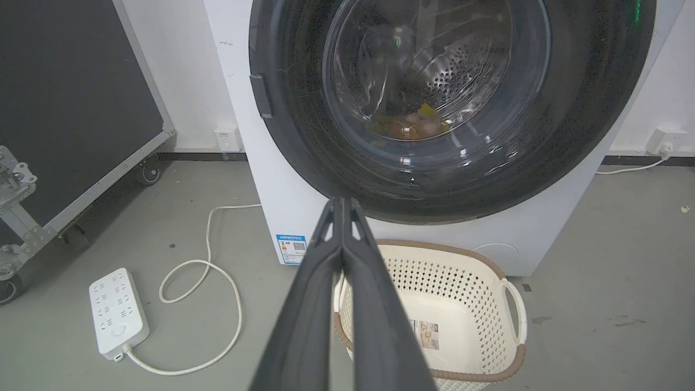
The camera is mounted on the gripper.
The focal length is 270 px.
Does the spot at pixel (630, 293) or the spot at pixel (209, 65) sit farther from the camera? spot at pixel (209, 65)
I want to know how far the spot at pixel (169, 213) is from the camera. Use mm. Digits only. 939
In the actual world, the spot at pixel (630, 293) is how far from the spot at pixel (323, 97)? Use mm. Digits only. 832
